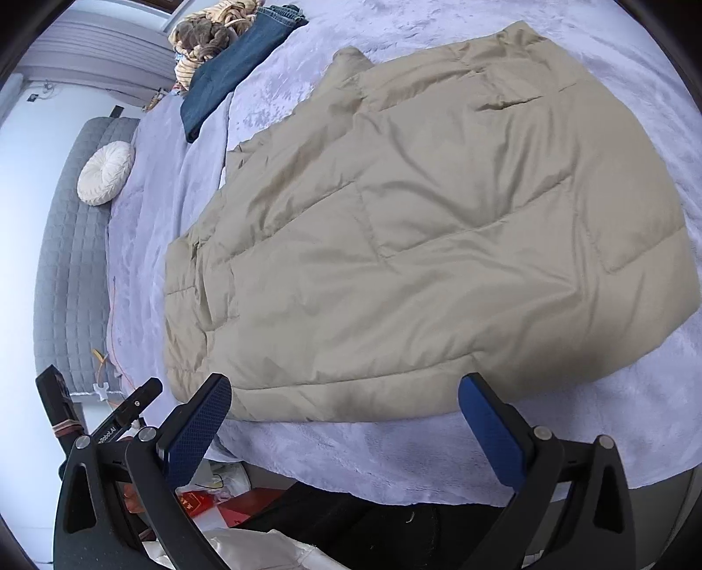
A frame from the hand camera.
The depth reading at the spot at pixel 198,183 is 44.6 cm.
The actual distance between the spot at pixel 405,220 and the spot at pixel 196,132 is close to 65.2 cm.
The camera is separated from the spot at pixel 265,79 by 37.7 cm.
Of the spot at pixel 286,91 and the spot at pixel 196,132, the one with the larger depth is the spot at pixel 196,132.
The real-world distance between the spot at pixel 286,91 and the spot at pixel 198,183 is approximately 25.0 cm.
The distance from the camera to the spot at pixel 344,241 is 15.2 cm.
